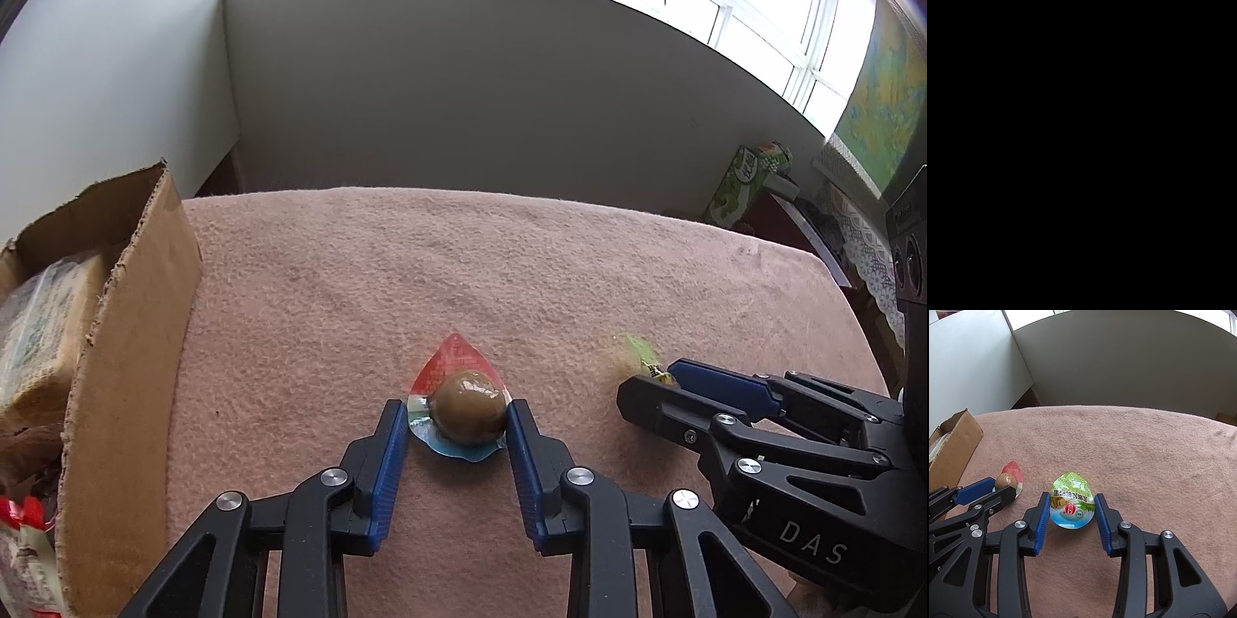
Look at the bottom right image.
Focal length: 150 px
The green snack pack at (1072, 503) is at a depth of 11.1 centimetres.
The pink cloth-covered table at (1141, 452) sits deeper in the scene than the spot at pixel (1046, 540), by 3.1 centimetres.
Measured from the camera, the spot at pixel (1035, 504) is 13.7 centimetres away.
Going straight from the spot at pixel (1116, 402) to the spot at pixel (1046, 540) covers 66.3 centimetres.
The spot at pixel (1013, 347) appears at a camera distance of 44.4 centimetres.
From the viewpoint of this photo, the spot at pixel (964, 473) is 18.6 centimetres away.
